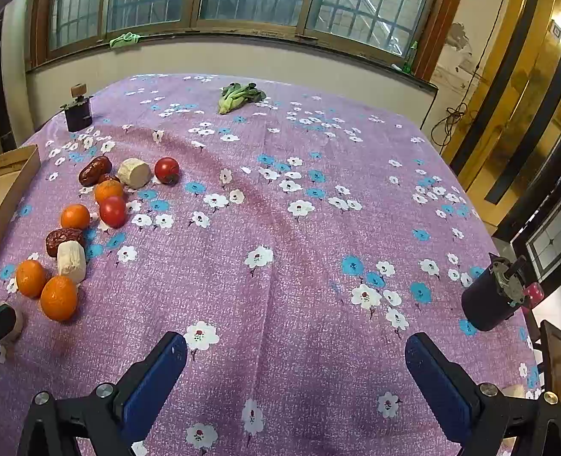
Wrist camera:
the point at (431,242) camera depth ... 28.7 cm
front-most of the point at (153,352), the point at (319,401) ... the point at (153,352)
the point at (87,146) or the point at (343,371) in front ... the point at (343,371)
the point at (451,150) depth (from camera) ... 125.0 cm
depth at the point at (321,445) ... 12.3 cm
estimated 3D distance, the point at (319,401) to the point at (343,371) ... 2.9 cm
